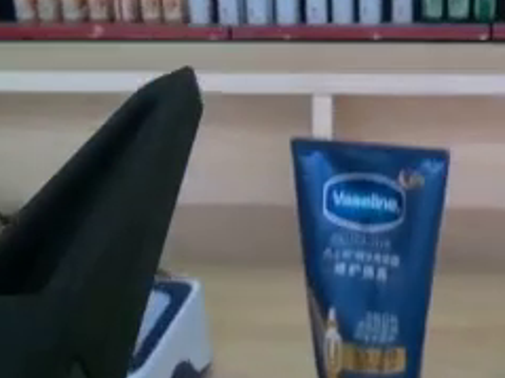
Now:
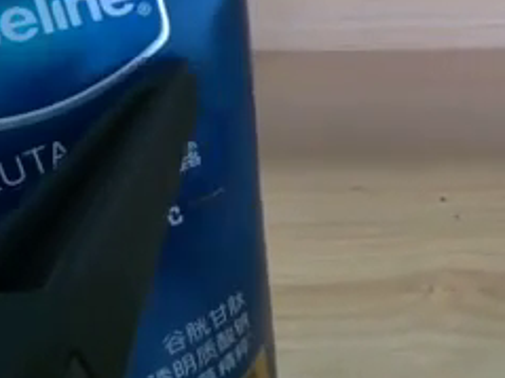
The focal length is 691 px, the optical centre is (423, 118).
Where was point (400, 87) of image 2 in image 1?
[474, 225]
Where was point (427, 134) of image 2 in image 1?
[491, 252]
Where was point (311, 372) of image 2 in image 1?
[432, 362]
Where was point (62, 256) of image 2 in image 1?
on the gripper
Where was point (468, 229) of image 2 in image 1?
out of view
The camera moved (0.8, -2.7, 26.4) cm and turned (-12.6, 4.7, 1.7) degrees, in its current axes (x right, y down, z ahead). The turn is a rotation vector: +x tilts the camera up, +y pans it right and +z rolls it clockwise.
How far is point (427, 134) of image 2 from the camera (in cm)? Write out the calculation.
Match in image 1: (491, 252)
Lens distortion: small
With the camera's turn undone = (491, 252) rotated by (12.6, -4.7, -1.7) degrees = (435, 97)
Parallax in y = 97 - 134 = -37 px
Pixels from centre = 97 - 118 = -21 px
Depth = (focal length * move down - pixels from centre * move ahead) / parallax = (691 * (-2.7) - (-21) * 26.4) / (-37) = (-1865.7 - (-554.4)) / (-37) = -1311.3 / (-37) = 35.4 cm
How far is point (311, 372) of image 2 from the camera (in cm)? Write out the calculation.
Match in image 1: (432, 362)
Lens distortion: small
With the camera's turn undone = (432, 362) rotated by (12.6, -4.7, -1.7) degrees = (381, 202)
Parallax in y = 202 - 372 = -170 px
Pixels from centre = 202 - 118 = 84 px
Depth = (focal length * move down - pixels from centre * move ahead) / parallax = (691 * (-2.7) - 84 * 26.4) / (-170) = (-1865.7 - 2217.6) / (-170) = -4083.3 / (-170) = 24.0 cm
